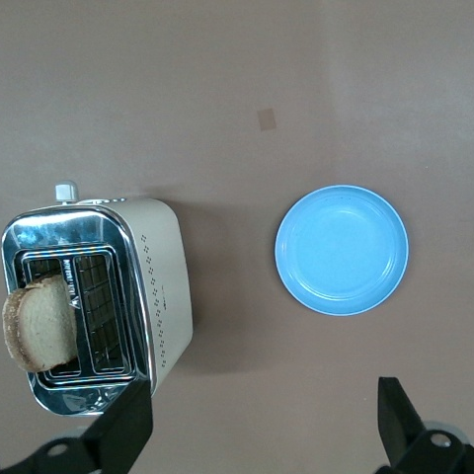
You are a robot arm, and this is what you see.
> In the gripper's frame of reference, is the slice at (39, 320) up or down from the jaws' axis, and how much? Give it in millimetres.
Move 43 mm down.
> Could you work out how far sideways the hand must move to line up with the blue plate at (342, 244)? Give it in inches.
Roughly 3.4 in to the right.
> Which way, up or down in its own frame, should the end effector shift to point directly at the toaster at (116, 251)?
Shift up.
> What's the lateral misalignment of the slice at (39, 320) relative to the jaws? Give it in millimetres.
260 mm to the left, approximately.
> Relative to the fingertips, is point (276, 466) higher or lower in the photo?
In the photo, point (276, 466) appears lower than the fingertips.
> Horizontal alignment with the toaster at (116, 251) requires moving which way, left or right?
Easy: left.
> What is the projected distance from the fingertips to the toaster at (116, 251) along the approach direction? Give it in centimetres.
Approx. 25.6 cm.
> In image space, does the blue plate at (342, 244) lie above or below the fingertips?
The blue plate at (342, 244) appears above the fingertips in the picture.
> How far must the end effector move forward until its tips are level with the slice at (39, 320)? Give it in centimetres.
23.7 cm ahead.
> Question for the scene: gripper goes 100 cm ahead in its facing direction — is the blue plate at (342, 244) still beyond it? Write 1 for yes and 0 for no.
0
